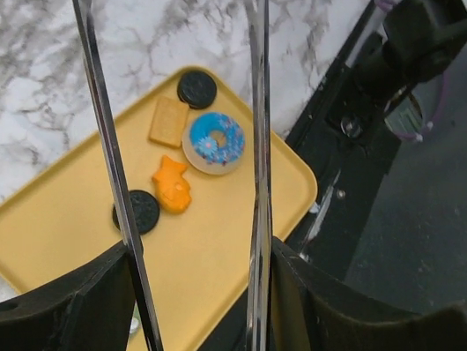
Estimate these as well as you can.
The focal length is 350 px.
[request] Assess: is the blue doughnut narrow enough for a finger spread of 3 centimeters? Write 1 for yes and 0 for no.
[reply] 0
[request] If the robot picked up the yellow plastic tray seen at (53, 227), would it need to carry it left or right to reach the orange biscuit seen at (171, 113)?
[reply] right
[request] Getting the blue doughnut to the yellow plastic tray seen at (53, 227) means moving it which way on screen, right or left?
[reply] left
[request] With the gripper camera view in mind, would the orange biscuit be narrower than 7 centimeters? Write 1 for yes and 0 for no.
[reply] 1
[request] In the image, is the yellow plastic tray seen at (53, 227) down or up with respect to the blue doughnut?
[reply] down
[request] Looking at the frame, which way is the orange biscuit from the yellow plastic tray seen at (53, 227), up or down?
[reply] up
